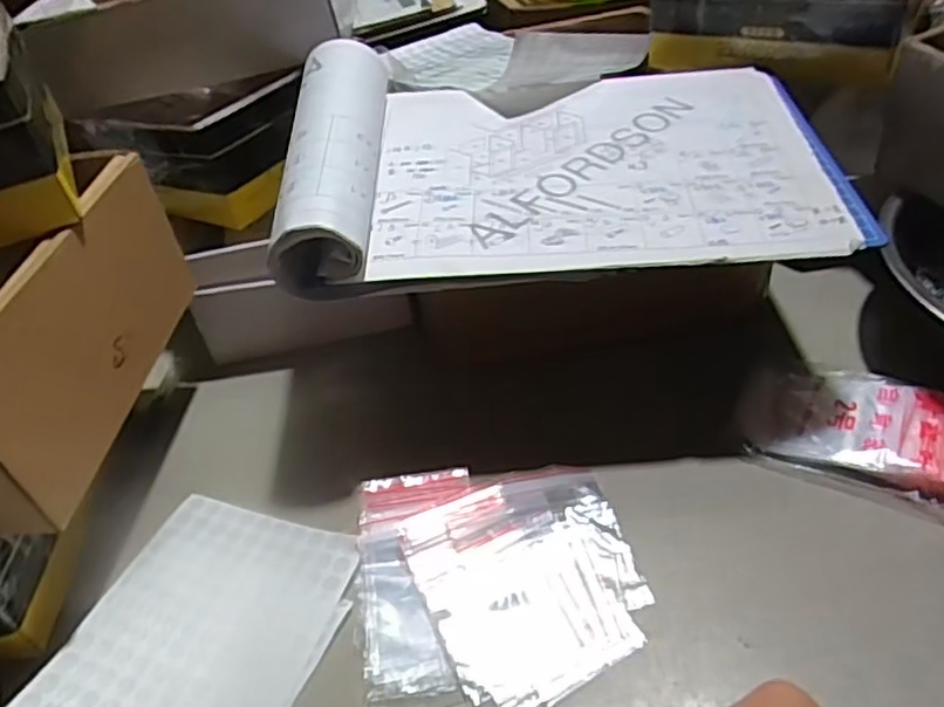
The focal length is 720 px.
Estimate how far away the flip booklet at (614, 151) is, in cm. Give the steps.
Endpoints: (270, 259), (870, 209)
Physical span ≈ 36.3 cm
Span in the image = √((870 − 270)² + (259 − 209)²) = 602 px
Distance from the camera = focal length × physical span ÷ span in the image = 720 × 36.3 ÷ 602 = 43.4 cm
